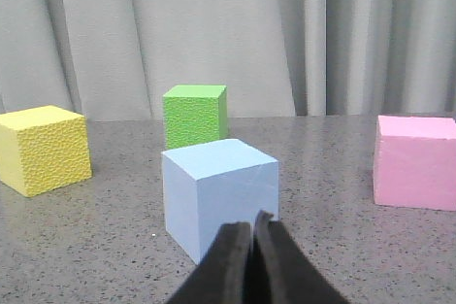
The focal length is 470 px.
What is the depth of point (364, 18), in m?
0.635
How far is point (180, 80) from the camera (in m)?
0.635
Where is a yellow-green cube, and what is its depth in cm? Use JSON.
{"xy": [40, 145], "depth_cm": 40.1}
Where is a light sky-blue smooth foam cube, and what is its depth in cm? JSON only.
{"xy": [218, 183], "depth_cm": 29.1}
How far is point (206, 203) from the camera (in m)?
0.290
